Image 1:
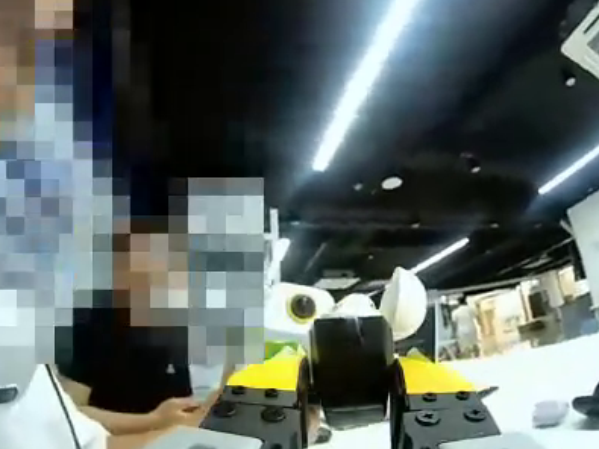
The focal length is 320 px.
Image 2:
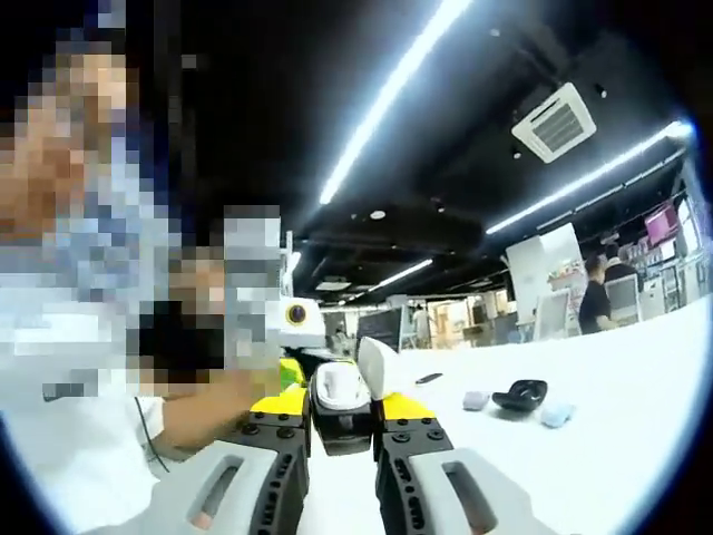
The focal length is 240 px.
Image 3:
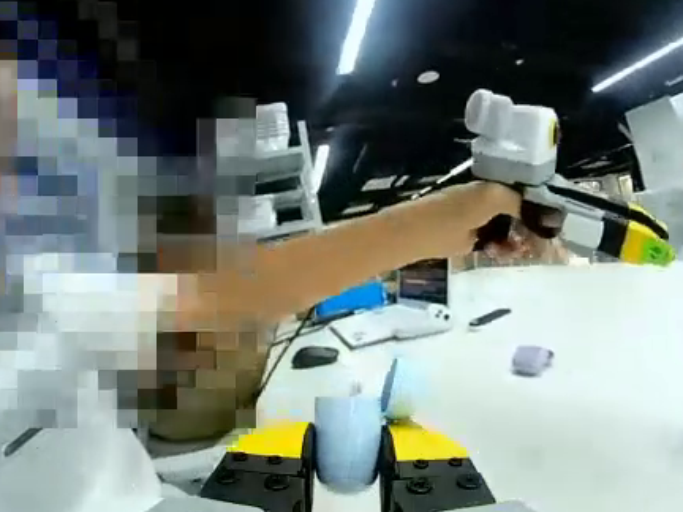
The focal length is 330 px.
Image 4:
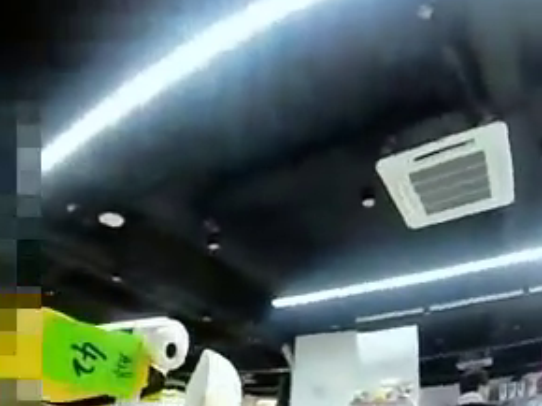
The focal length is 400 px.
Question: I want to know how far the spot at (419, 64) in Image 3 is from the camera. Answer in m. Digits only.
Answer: 2.76

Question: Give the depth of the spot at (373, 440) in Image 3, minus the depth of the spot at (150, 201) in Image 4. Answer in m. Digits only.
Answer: -3.06

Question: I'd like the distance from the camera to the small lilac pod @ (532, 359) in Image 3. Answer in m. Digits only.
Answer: 0.37

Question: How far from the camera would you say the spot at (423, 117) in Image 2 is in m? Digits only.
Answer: 1.74

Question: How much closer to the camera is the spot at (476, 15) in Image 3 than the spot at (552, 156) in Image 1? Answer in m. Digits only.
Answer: 0.84

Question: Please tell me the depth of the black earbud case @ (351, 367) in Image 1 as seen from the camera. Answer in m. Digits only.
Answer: 0.09

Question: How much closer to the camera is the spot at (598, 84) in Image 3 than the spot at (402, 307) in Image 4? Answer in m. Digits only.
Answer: 2.27

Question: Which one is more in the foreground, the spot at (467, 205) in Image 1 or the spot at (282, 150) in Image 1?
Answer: spot at (282, 150) in Image 1

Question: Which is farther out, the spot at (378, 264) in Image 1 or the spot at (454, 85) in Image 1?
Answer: spot at (378, 264) in Image 1

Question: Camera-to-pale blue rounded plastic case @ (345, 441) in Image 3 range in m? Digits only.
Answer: 0.09

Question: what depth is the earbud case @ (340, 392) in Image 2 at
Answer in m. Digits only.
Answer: 0.09

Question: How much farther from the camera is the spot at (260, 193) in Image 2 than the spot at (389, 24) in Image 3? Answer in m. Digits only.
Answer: 0.61

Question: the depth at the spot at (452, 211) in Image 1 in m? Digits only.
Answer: 4.07

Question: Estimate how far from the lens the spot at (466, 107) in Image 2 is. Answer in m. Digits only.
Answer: 1.51

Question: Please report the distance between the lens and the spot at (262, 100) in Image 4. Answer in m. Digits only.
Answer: 2.37

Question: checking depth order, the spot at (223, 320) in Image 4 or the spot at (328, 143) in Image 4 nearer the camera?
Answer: spot at (328, 143) in Image 4

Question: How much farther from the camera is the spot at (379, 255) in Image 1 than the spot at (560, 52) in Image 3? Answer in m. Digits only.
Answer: 2.89

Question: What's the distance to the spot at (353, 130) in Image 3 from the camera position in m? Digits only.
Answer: 4.10

